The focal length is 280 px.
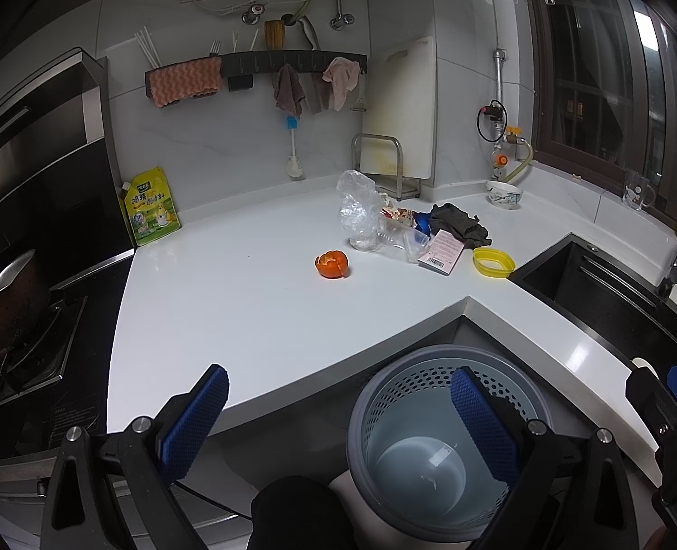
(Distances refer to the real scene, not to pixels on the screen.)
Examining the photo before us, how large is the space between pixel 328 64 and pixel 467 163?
1.631 ft

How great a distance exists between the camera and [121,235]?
51.1 centimetres

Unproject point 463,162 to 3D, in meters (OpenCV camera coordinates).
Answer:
(0.370, -0.338, 0.716)

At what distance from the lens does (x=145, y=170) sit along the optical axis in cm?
54.2

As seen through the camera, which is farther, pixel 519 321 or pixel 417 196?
pixel 417 196

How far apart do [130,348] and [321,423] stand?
0.931 ft

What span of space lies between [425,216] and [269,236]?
31.7cm

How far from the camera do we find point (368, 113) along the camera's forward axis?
2.377 feet

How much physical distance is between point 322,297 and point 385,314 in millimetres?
89

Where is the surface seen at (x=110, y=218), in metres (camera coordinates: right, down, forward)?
(-0.534, -0.141, 0.477)

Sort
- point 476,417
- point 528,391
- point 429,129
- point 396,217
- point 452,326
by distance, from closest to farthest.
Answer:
point 476,417
point 528,391
point 452,326
point 396,217
point 429,129

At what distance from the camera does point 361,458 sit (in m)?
0.248

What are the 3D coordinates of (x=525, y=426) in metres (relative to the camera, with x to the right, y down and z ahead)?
(0.059, 0.047, 0.062)

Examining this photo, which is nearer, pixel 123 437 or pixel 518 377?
pixel 123 437

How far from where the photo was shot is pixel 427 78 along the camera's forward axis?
52.8 cm

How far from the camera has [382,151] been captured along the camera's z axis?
70.7cm

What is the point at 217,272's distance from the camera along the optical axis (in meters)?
0.437

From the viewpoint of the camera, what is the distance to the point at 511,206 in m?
0.674

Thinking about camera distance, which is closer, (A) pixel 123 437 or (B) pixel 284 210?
(A) pixel 123 437

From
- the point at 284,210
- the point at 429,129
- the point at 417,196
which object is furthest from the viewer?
the point at 417,196

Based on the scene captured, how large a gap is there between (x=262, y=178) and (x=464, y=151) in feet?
1.929

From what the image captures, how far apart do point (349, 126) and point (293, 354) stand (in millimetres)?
728

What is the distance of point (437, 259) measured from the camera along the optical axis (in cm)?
42.4
